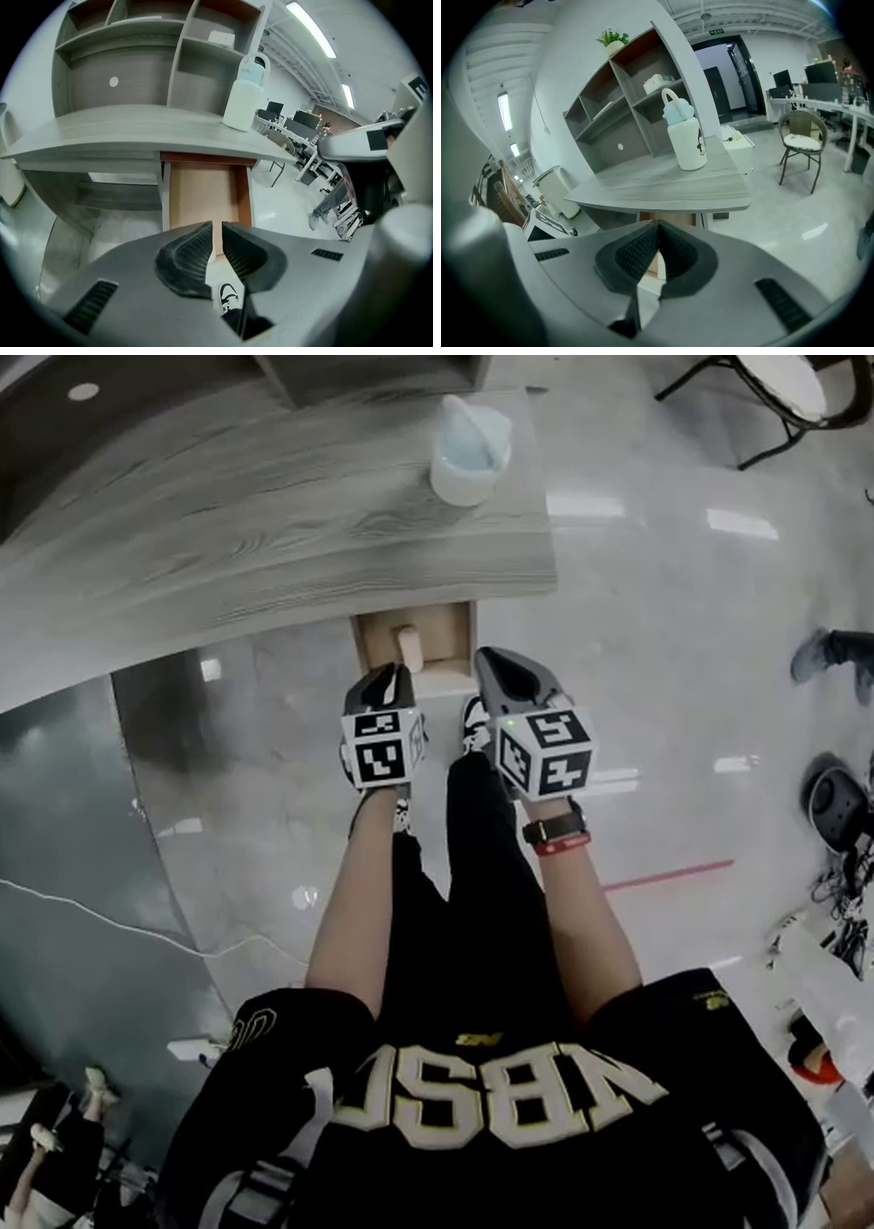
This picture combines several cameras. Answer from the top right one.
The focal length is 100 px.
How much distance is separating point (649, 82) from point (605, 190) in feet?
1.53

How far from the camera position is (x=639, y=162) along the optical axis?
1.798 ft

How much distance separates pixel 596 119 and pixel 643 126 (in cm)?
30.2

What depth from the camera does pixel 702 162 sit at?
0.26m

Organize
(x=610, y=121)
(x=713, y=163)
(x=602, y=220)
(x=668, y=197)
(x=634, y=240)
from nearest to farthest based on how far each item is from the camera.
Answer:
(x=634, y=240) → (x=668, y=197) → (x=713, y=163) → (x=610, y=121) → (x=602, y=220)

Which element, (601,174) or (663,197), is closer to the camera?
(663,197)

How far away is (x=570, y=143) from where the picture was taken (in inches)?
34.47

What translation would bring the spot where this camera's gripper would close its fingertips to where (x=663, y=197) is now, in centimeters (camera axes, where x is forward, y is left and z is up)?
(11.5, -1.6, -0.2)

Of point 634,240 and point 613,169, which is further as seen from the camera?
point 613,169

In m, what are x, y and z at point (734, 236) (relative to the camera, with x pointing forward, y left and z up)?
(0.591, -0.564, -0.483)

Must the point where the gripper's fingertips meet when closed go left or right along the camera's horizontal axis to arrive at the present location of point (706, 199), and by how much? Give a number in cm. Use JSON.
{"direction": "right", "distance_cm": 9.0}

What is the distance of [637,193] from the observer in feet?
0.91

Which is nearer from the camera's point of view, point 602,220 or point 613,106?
point 613,106

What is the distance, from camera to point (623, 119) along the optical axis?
0.57 metres

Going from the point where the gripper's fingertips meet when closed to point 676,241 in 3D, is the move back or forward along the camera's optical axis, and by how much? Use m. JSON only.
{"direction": "back", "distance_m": 0.029}

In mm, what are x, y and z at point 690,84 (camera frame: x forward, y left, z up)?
(367, -140, 395)

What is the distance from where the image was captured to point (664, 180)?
11.11 inches

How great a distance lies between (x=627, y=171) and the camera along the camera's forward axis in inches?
18.96

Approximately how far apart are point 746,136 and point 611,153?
1.18 m

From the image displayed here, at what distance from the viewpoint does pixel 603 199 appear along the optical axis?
0.33 metres

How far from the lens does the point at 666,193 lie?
0.748 ft

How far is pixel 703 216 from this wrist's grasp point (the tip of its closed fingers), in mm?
169

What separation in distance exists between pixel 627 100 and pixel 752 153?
2.917 ft

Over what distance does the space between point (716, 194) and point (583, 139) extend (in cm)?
95.0

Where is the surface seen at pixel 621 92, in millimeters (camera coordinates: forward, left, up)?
(482, 215, 459)

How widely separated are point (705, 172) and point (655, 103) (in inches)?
16.55

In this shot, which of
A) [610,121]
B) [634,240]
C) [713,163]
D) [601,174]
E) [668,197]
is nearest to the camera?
[634,240]
